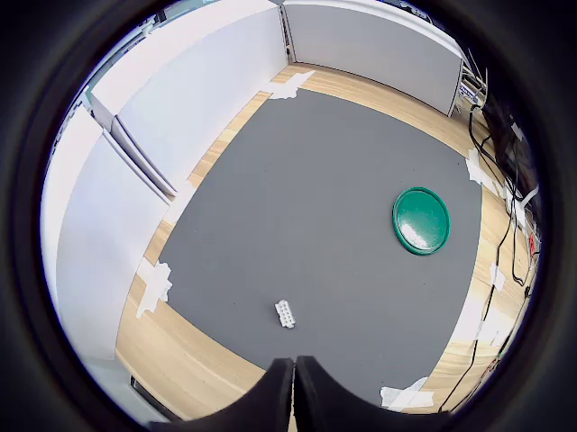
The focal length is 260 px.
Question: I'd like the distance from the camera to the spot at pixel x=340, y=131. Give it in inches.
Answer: I'd estimate 13.2 in.

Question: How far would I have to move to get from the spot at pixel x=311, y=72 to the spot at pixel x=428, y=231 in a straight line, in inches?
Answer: About 14.0 in, straight-line.

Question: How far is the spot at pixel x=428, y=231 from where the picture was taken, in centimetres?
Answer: Roughly 26.4 cm.

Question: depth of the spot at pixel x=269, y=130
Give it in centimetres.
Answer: Estimated at 35.0 cm.

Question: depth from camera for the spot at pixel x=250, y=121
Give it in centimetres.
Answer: Maybe 36.5 cm.

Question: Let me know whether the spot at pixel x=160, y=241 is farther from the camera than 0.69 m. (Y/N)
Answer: N

